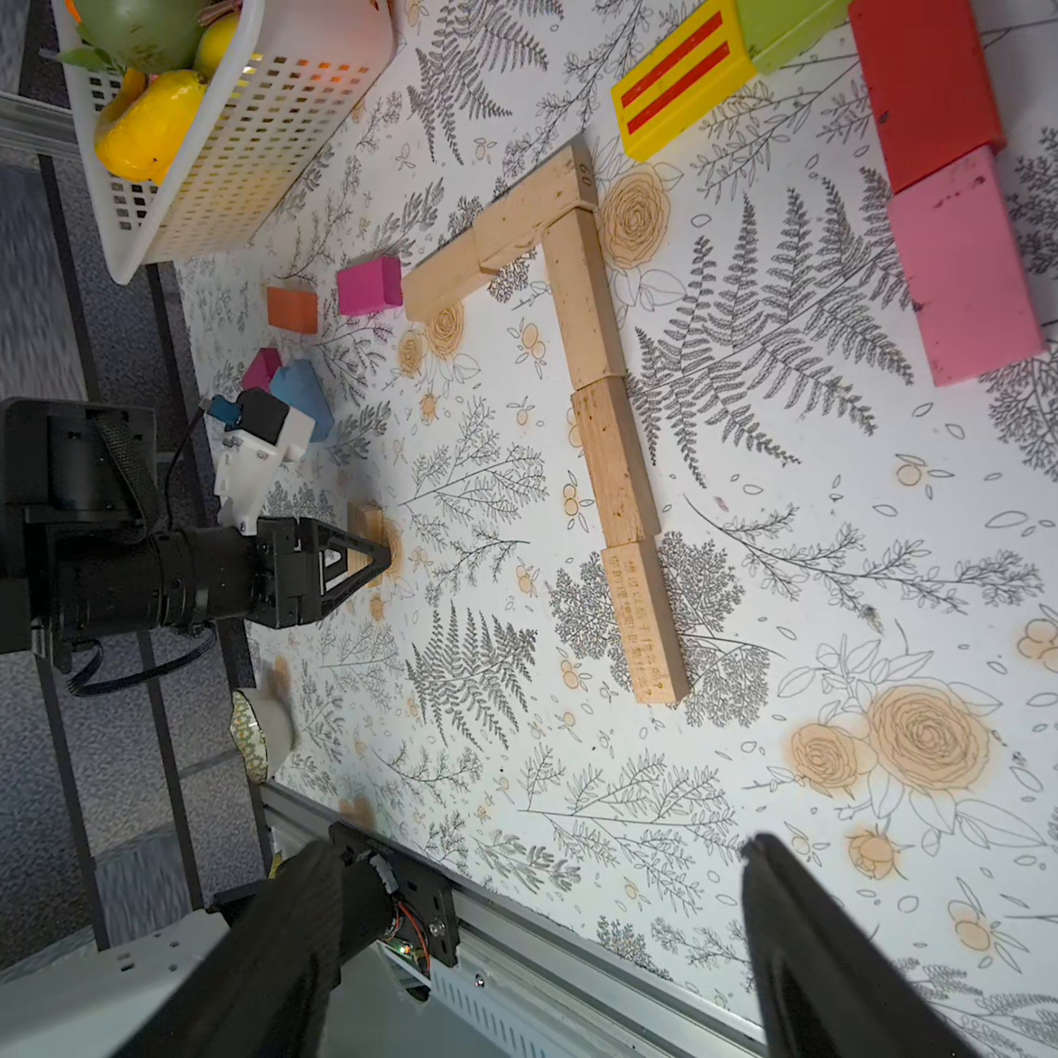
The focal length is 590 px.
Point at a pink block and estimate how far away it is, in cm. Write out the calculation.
Location: (952, 229)
Opposite edges: (937, 171), (991, 369)
Span in pixels = √((991 − 937)² + (369 − 171)²) = 205 px
Real span ≈ 6.1 cm
Depth = focal length × real span / span in pixels = 590 × 6.1 / 205 = 17.6 cm
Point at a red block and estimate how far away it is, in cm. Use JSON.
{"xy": [917, 38], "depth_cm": 18.4}
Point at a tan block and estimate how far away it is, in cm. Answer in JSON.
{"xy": [629, 563], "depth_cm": 29.0}
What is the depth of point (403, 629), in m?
0.467
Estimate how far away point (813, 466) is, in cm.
23.8
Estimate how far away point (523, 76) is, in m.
0.308
